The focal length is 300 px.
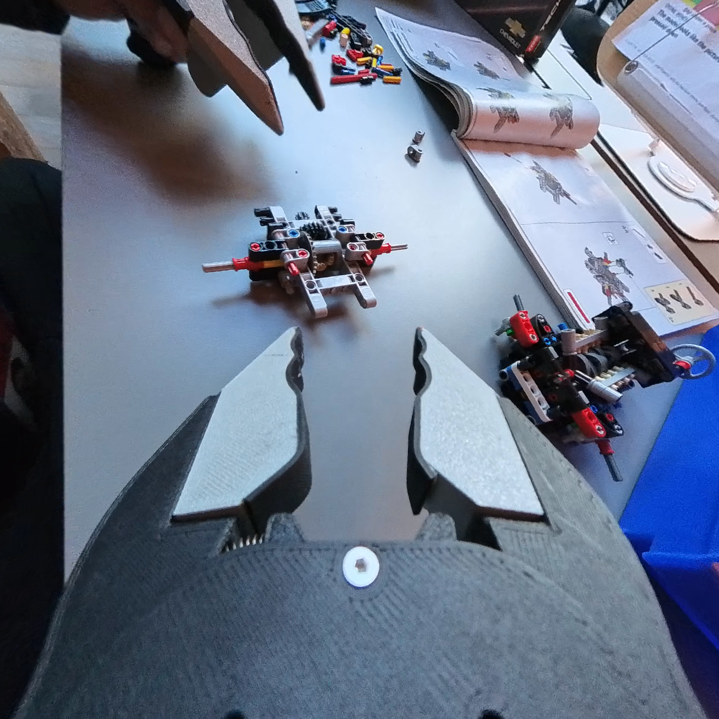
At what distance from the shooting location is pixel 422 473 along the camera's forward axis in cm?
7.1

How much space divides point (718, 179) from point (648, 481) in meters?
0.348

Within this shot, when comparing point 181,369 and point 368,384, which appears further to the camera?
point 368,384

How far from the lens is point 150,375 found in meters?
0.150

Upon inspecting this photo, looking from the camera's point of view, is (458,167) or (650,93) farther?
(650,93)

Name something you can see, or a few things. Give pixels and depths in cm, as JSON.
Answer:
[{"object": "taller brick assembly", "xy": [583, 373], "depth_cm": 19.2}, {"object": "blue bin", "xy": [680, 486], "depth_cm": 16.9}]

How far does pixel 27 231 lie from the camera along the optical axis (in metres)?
0.278

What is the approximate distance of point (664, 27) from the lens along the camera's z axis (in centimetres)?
33.7

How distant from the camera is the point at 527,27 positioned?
0.459 metres

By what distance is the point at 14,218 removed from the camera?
279 mm

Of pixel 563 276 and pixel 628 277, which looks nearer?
pixel 563 276

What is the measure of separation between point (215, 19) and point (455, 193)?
8.28 inches

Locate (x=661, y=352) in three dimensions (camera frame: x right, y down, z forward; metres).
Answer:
(0.186, -0.004, 0.185)

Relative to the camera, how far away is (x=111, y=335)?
0.502 ft

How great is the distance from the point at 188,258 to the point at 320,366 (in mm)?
104

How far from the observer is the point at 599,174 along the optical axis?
15.32 inches

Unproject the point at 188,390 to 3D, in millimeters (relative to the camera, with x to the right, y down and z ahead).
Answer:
(-86, 16, 152)

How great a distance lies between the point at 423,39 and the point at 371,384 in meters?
0.509
